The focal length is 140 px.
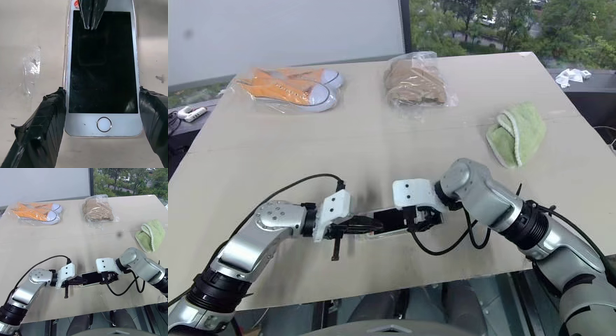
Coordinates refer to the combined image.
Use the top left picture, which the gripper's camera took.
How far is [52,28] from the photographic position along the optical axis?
0.120m

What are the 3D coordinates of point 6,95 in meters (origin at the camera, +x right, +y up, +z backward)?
(-0.063, -0.009, -0.113)

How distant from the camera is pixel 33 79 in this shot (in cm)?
11.5

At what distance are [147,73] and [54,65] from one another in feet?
0.259

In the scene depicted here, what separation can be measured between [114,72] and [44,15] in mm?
79

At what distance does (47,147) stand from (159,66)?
0.106 metres

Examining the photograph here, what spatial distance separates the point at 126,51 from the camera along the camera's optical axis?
0.356 feet

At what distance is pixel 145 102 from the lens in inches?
3.46

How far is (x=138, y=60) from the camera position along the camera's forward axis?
117mm

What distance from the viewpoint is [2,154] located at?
10.5 centimetres

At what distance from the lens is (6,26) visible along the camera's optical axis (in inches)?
4.77

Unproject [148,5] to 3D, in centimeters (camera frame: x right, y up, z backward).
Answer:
(6.0, 7.3, -12.5)

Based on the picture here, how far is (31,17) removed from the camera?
0.400 ft

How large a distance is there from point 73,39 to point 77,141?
3.17 inches

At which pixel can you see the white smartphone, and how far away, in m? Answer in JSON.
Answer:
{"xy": [102, 63], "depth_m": 0.107}
